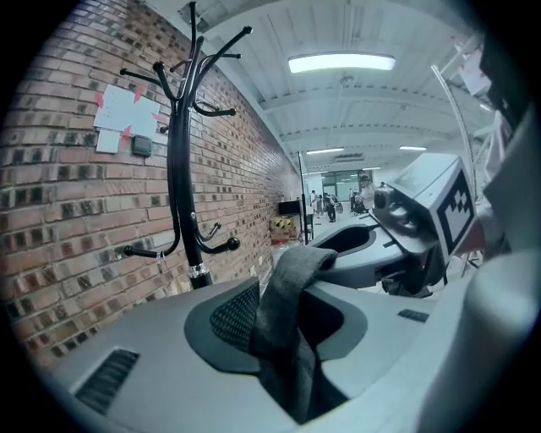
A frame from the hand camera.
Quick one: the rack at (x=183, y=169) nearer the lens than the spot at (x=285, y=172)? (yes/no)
yes
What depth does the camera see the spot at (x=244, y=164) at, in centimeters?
Depth: 124.7 centimeters.
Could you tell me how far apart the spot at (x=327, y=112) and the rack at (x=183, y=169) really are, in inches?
I'd say 125.8 inches.
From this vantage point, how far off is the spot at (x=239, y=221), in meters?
It's roughly 1.129 meters from the lens.
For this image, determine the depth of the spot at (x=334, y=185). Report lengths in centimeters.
Approximately 393.0 centimeters.
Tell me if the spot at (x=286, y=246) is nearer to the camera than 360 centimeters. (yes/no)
yes
